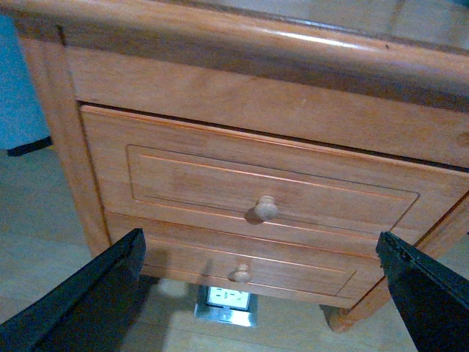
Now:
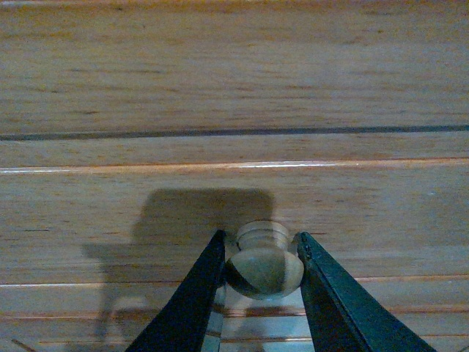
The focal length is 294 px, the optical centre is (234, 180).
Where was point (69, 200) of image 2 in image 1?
[211, 177]
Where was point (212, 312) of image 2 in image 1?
on the gripper
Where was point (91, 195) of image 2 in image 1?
[219, 176]
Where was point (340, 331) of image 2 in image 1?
on the gripper
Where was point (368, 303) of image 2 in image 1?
on the gripper
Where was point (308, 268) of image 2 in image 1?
on the gripper
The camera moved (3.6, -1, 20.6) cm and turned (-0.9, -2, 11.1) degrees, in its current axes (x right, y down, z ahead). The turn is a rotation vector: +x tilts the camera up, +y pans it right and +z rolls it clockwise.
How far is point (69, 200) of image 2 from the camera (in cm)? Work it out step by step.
In image 1: (211, 177)
Lens distortion: small
Without the rotation = (211, 177) rotated by (0.9, 2, -11.1) degrees = (221, 176)
Disparity in x = 221 − 69 = 152 px
Pixels from centre = 221 − 234 = -13 px
Depth = (focal length × move right − pixels from centre × move ahead) / disparity = (294 × 3.6 − (-13) × 20.6) / 152 = (1058.4 − (-267.8)) / 152 = 1326.2 / 152 = 8.7 cm
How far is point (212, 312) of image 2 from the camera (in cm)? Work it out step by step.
In image 1: it moves with the camera, so can't triangulate
Depth ≈ 7.2 cm
